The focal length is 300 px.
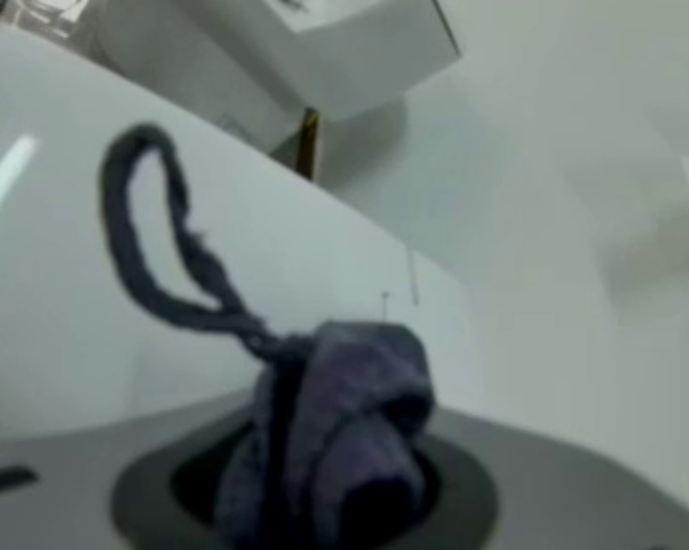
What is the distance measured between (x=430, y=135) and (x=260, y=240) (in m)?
0.679

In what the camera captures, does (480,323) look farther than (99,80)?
Yes

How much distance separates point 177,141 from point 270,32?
480 millimetres

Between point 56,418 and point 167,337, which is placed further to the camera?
point 167,337

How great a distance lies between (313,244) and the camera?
0.497 feet

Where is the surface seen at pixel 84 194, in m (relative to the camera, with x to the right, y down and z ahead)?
(-0.079, -0.023, 0.069)

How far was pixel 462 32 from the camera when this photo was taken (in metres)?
0.454

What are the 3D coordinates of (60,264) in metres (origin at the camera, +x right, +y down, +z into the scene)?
(-0.078, -0.001, 0.062)

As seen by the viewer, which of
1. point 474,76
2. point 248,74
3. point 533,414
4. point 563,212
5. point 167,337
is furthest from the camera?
point 474,76

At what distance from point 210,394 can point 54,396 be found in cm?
4.8

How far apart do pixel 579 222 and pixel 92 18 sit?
1.141 metres

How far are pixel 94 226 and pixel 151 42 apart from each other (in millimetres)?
705

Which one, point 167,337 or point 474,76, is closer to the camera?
point 167,337

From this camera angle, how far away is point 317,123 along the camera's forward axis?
39.70 inches

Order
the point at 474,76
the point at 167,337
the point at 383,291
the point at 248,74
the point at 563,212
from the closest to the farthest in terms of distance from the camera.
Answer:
the point at 167,337, the point at 383,291, the point at 563,212, the point at 248,74, the point at 474,76

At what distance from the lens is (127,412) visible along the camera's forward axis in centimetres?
7.0

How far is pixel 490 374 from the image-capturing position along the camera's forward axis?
1.442ft

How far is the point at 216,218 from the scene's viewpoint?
10.8cm

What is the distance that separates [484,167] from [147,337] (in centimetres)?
63.0

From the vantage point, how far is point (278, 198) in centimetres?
13.8

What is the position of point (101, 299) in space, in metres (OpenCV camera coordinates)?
(-0.069, 0.009, 0.070)

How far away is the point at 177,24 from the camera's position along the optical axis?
0.429 m

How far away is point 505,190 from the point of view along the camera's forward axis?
1.691ft
